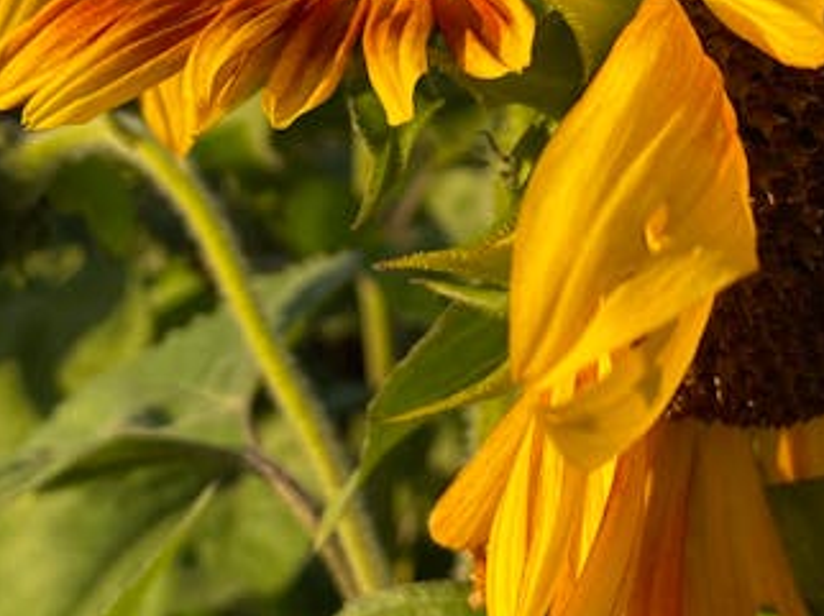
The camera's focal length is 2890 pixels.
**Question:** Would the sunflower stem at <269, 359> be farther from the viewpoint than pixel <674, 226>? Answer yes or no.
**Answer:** yes

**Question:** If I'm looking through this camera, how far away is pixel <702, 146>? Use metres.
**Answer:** Approximately 0.287 metres.

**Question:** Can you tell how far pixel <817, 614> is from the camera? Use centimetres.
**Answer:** It's 36.1 centimetres away.

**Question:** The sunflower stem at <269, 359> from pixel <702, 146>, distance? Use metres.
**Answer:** Looks like 0.182 metres.

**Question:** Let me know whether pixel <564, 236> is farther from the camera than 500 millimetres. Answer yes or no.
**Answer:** no

